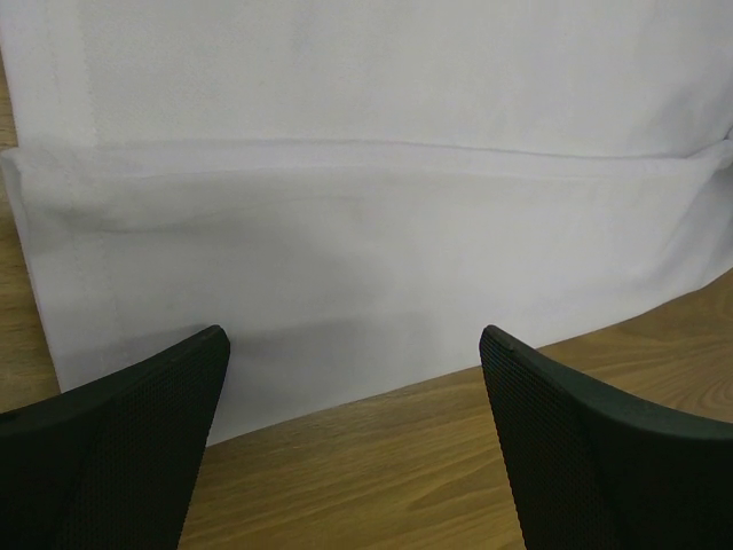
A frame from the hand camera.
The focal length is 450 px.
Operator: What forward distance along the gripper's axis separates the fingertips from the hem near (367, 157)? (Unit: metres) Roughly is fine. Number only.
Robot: 0.07
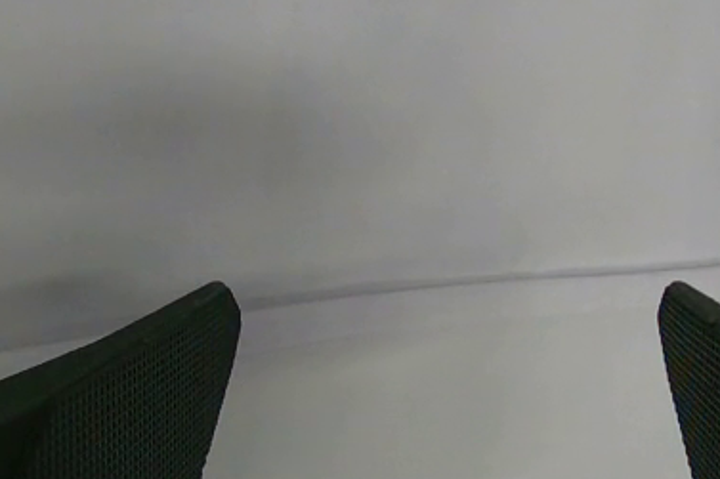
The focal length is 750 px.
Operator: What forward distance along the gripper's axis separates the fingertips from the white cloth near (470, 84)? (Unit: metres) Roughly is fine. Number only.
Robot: 0.08
